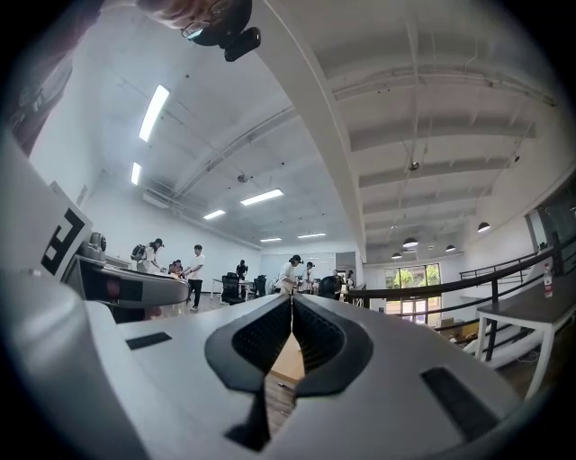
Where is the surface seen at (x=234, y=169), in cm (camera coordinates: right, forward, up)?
(-152.9, 338.7, 161.8)

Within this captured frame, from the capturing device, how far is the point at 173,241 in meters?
4.539

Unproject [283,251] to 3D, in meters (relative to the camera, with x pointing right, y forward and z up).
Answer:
(-0.383, 6.970, -1.183)

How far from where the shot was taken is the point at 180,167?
9.843ft

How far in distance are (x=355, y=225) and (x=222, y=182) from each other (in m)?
3.953

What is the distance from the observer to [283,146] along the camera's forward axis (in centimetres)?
272.8

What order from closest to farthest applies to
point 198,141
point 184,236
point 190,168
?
point 198,141 < point 190,168 < point 184,236

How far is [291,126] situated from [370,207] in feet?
13.462

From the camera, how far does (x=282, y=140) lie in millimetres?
2578

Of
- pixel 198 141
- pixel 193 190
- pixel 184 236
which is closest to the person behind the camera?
pixel 198 141

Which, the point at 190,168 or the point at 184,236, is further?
the point at 184,236

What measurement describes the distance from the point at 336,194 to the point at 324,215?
4.831ft

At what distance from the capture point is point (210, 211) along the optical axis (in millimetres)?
5633

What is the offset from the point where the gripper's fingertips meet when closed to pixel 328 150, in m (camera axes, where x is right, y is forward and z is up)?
(0.350, 0.983, 0.749)

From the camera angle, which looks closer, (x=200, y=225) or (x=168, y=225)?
(x=168, y=225)

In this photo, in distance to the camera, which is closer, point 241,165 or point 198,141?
point 198,141

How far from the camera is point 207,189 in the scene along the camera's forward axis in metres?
4.219

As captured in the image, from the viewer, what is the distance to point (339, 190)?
1.599 meters

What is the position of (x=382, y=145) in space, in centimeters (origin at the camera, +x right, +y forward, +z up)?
(185.1, 215.7, 167.3)

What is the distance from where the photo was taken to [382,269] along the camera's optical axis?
5900mm

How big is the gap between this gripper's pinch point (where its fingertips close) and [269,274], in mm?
7108

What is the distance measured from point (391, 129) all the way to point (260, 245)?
700.9 cm

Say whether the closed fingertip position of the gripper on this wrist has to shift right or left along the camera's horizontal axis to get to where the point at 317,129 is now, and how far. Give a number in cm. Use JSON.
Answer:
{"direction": "right", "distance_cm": 21.7}

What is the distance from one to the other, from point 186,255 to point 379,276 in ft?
29.266

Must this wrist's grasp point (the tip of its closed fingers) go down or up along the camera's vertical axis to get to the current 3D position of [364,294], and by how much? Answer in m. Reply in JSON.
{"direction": "down", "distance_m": 0.608}

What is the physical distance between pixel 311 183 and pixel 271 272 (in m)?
4.869

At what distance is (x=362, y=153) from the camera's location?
106.97 inches
